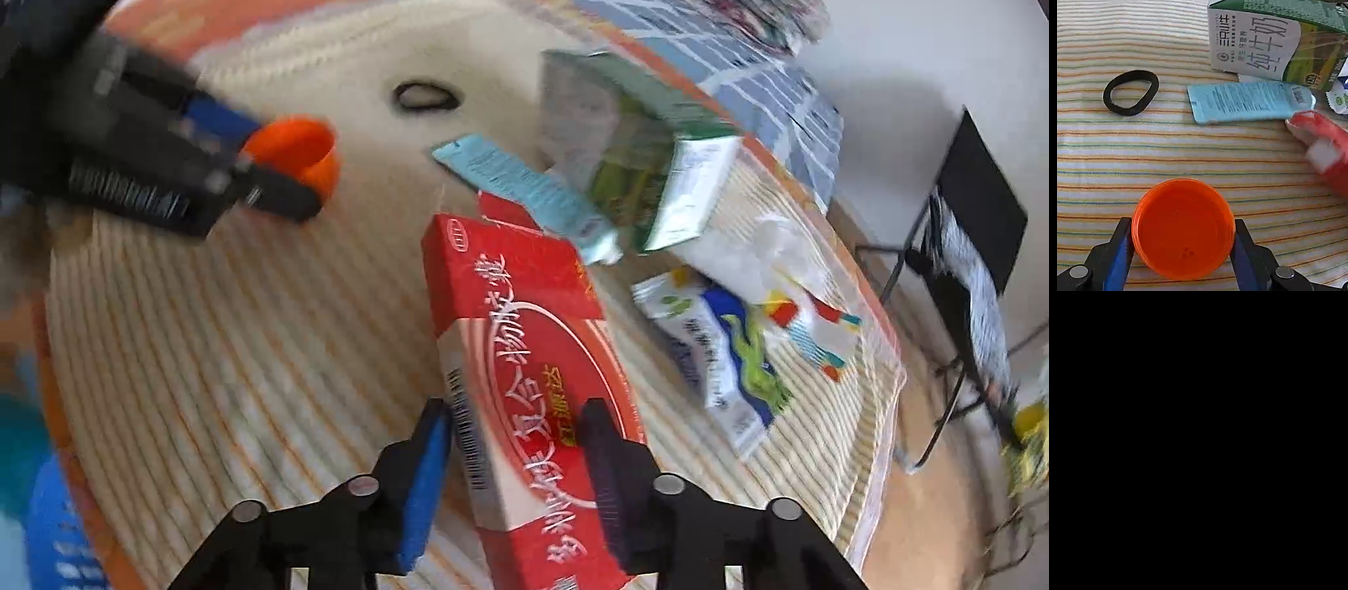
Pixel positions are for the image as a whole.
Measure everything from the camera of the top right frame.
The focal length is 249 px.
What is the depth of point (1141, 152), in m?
0.151
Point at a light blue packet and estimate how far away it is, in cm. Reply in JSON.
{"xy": [1247, 101], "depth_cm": 17.7}
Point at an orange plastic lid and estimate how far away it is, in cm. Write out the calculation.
Location: (1184, 228)
Opposite edges: (1130, 230), (1235, 230)
Apparent size = 1235 - 1130 = 105 px
Real size: about 4.6 cm
Depth = focal length * real size / apparent size = 249 * 4.6 / 105 = 10.9 cm
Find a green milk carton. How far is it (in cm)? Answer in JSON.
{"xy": [1275, 33], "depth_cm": 14.1}
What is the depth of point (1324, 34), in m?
0.126
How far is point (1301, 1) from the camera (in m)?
0.133
